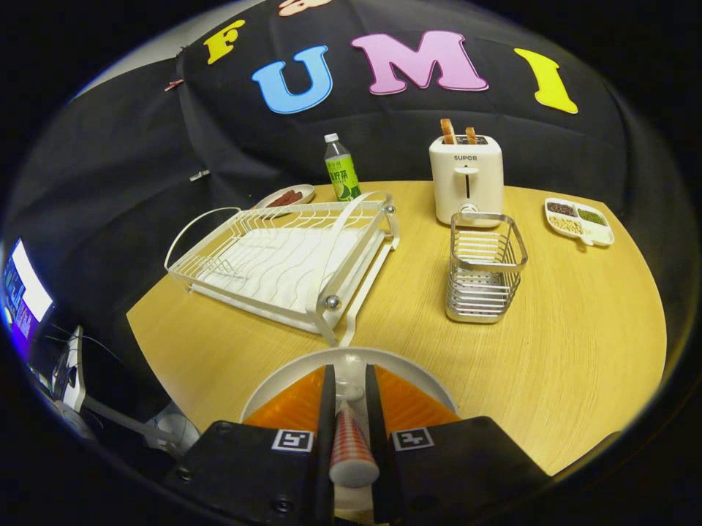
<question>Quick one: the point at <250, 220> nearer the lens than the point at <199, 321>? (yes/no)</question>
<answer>no</answer>
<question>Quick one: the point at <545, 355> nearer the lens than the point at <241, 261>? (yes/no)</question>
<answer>yes</answer>
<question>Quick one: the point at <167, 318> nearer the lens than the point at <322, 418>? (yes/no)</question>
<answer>no</answer>
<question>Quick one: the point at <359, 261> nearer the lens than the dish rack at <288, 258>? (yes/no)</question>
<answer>yes</answer>
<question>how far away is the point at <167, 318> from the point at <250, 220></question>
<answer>349 mm</answer>
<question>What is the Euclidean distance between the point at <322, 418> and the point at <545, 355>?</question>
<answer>224 mm</answer>
